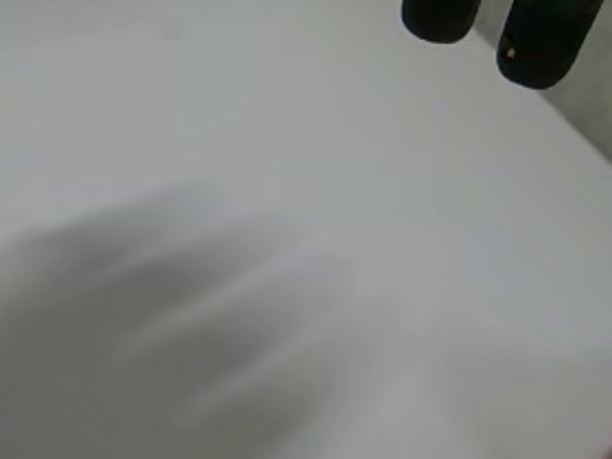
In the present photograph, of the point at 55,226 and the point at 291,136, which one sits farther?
the point at 291,136

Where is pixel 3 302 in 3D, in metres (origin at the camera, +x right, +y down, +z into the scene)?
(-0.076, 0.018, 0.210)

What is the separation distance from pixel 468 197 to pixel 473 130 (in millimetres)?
81

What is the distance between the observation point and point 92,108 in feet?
0.952

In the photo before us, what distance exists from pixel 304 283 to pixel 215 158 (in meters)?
0.058

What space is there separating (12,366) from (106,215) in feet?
0.230

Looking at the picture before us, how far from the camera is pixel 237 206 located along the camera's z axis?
0.994 ft

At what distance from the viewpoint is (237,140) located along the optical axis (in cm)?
33.3

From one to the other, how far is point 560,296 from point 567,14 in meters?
0.298

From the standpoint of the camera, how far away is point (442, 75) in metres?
0.537

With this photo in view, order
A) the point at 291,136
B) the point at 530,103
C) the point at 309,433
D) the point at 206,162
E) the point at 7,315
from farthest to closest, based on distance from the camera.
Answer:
1. the point at 530,103
2. the point at 291,136
3. the point at 206,162
4. the point at 309,433
5. the point at 7,315

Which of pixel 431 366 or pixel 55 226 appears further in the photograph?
pixel 431 366

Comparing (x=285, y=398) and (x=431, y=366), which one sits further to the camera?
(x=431, y=366)

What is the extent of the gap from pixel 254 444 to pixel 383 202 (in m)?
0.165

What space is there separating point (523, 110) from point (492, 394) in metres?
0.309

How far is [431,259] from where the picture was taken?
1.203ft

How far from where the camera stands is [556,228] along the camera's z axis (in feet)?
1.573

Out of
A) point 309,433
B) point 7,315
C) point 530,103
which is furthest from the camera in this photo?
point 530,103

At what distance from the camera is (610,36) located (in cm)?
61.8

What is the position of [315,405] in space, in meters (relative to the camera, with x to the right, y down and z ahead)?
(0.003, 0.053, 0.258)

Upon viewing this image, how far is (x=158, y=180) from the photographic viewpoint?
0.934 feet

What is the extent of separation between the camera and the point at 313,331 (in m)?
0.282

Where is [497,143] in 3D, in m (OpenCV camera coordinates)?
(0.106, -0.048, 0.514)
